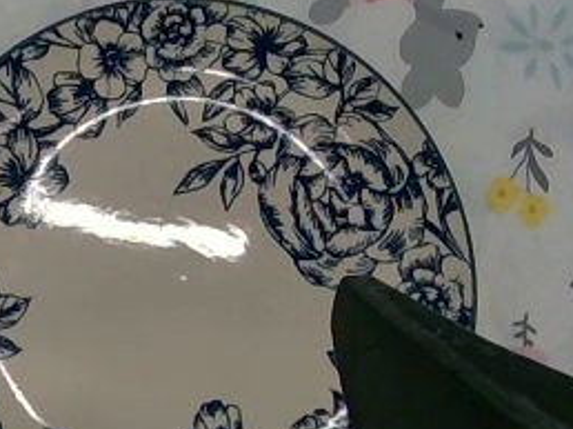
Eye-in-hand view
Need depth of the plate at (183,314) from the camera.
roughly 329 mm
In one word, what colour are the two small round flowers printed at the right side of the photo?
Yellow
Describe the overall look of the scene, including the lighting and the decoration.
This is a close view from above, with bright light making shiny white reflections. Dark blue line drawings of flowers and leaves run around a glossy rim, and a dark gripper part reaches in from the lower right.
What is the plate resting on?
The plate is resting on a pale surface printed with flowers and a grey animal.
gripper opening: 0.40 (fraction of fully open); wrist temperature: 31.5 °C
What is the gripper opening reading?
The gripper opening is 0.40 of fully open.
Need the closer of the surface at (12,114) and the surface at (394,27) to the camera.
the surface at (12,114)
